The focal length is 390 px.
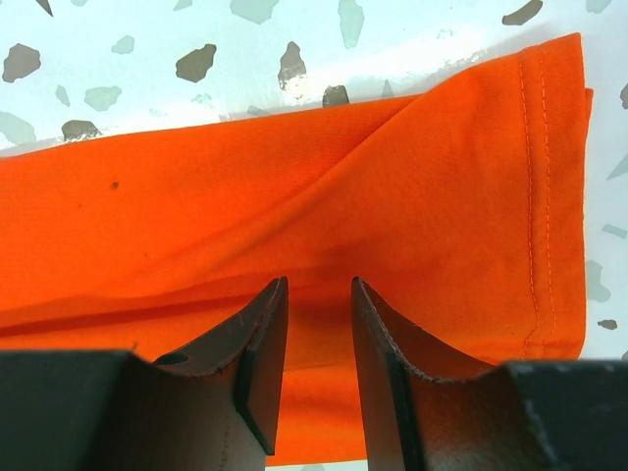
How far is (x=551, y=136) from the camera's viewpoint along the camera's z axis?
14.5 centimetres

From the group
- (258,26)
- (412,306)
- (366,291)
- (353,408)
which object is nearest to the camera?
(366,291)

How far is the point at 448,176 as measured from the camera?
6.06 inches

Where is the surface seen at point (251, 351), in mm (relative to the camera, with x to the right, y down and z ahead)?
(-14, 23, 79)

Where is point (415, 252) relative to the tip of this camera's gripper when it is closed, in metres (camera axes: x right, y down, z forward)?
(0.042, -0.013, 0.018)

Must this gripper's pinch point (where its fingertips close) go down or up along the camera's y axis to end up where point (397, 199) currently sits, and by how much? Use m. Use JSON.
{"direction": "up", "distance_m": 0.035}

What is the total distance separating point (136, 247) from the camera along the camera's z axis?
0.180 metres

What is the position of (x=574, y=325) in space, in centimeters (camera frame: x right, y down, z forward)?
(11.3, 3.7, 17.0)

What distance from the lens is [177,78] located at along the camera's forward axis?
158 mm

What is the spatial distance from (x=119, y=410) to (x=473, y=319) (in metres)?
0.165

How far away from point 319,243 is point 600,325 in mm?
135

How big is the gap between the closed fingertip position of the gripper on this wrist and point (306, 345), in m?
0.048

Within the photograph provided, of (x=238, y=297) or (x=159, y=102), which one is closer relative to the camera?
(x=159, y=102)

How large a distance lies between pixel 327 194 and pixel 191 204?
2.42 inches

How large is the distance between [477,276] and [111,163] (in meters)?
0.168

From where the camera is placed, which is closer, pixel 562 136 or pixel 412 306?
pixel 562 136

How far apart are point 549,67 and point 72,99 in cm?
19.2

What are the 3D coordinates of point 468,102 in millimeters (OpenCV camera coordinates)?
(56, -53, 145)

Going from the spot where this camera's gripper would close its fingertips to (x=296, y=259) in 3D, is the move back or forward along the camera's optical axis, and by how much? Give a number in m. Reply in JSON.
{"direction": "forward", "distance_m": 0.025}

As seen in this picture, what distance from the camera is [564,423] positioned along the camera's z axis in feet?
0.099

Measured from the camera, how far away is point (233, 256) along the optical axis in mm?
176

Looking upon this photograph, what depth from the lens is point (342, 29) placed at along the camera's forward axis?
0.147 meters

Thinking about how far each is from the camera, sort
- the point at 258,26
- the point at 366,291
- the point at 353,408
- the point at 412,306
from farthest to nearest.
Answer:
the point at 353,408
the point at 412,306
the point at 258,26
the point at 366,291

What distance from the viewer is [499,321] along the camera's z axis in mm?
172

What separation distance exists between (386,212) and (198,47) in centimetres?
10.1

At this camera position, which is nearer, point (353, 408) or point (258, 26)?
point (258, 26)

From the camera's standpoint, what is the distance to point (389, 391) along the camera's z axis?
6.7cm
